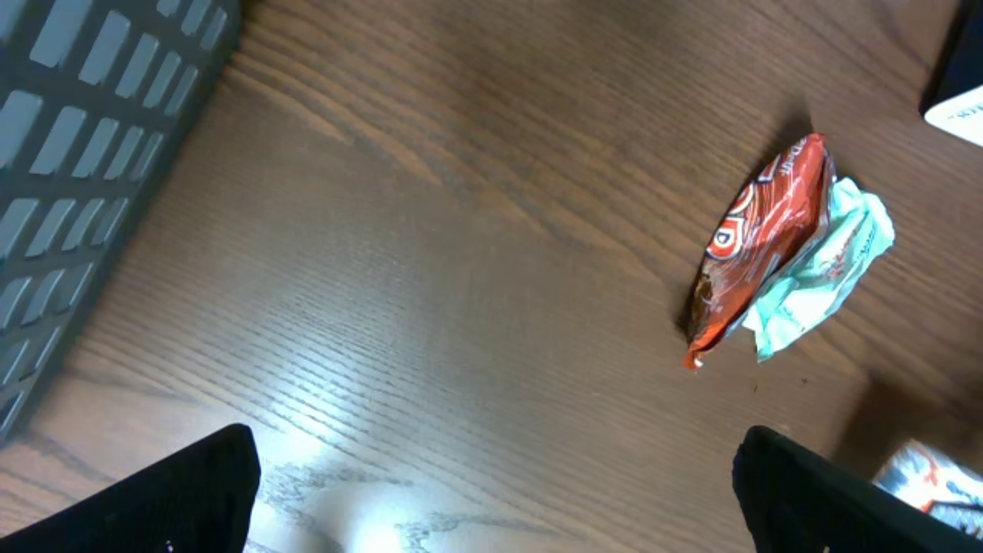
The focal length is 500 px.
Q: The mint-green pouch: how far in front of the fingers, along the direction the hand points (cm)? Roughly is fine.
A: 20 cm
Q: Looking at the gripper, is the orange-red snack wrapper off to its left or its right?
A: right
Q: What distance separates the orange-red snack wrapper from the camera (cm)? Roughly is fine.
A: 31 cm
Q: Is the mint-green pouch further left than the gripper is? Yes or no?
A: no
